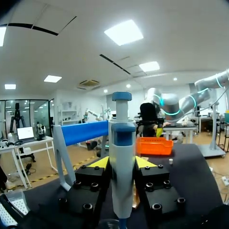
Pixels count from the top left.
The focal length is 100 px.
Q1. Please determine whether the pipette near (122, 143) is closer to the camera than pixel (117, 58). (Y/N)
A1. Y

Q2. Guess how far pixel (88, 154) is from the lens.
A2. 2.73 meters

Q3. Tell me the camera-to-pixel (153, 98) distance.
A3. 0.51 meters

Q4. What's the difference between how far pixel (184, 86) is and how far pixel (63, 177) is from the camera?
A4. 4.02 meters

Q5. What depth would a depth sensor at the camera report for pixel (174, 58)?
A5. 2.32 meters

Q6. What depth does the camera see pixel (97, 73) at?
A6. 3.40 meters

